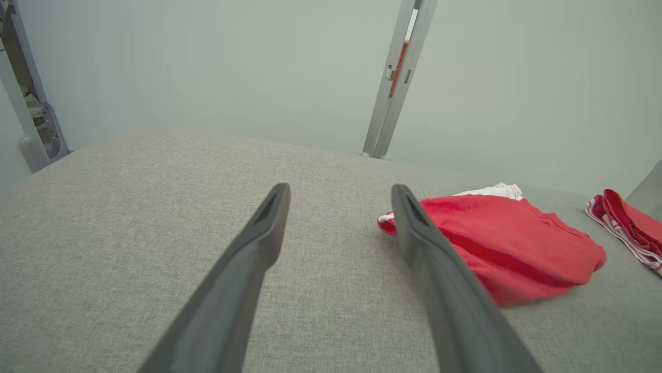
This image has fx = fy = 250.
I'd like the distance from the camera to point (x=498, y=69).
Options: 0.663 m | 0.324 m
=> 0.663 m
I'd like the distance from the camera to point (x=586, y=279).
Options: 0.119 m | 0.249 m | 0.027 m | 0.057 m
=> 0.249 m
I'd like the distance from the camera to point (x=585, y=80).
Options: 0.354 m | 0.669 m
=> 0.669 m
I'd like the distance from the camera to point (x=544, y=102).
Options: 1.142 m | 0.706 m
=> 0.706 m
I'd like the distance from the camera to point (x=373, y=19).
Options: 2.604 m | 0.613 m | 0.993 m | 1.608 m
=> 0.613 m
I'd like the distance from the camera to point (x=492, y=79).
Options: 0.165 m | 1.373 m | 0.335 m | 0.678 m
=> 0.678 m
